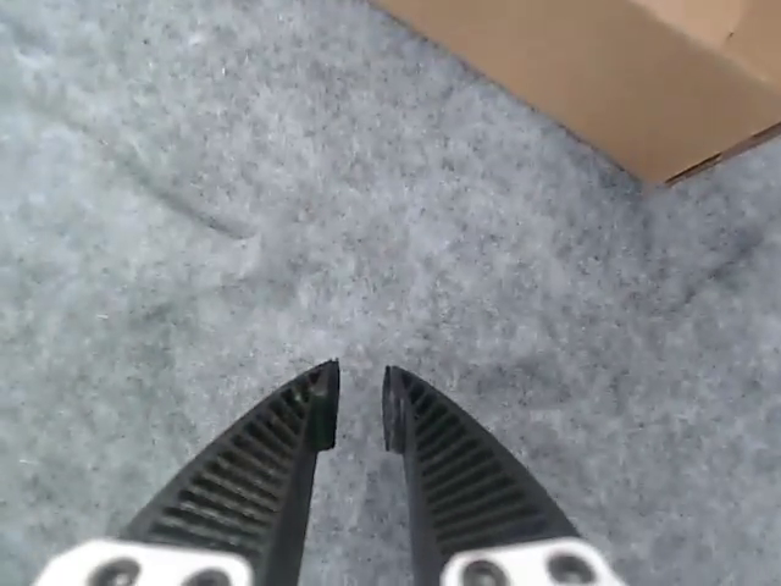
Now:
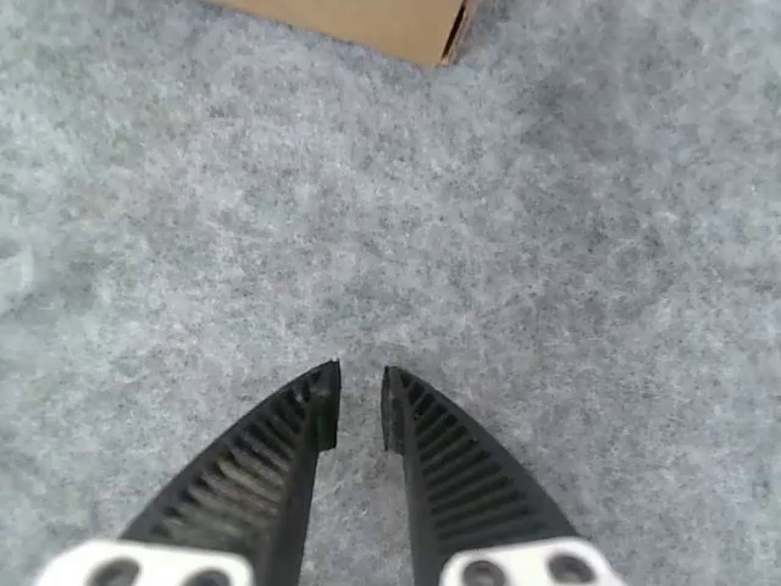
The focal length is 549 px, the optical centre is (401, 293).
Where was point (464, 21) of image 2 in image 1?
[710, 163]
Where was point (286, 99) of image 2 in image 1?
[510, 172]
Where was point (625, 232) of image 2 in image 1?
[778, 389]
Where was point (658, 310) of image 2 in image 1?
out of view
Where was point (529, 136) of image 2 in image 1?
[715, 272]
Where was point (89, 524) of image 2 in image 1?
hidden
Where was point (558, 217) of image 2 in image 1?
[721, 355]
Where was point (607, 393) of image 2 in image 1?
[720, 534]
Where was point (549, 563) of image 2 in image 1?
on the gripper
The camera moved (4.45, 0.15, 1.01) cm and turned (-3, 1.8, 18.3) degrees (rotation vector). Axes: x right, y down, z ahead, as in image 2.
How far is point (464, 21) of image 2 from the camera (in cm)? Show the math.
Match in image 1: (710, 163)
Lens distortion: small
With the camera's turn undone = (710, 163) rotated by (3, -1.8, -18.3) degrees = (633, 46)
Disparity in x = 633 - 464 = 169 px
Pixels from centre = 633 - 401 = 232 px
Depth = (focal length * move right - pixels from centre * move ahead) / disparity = (549 * 4.45 - 232 * 1.01) / 169 = (2443.05 - 234.32) / 169 = 2208.73 / 169 = 13.1 cm
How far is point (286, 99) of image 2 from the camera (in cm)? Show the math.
Match in image 1: (510, 172)
Lens distortion: small
With the camera's turn undone = (510, 172) rotated by (3, -1.8, -18.3) degrees = (446, 117)
Disparity in x = 446 - 286 = 160 px
Pixels from centre = 446 - 401 = 45 px
Depth = (focal length * move right - pixels from centre * move ahead) / disparity = (549 * 4.45 - 45 * 1.01) / 160 = (2443.05 - 45.45) / 160 = 2397.6 / 160 = 15.0 cm
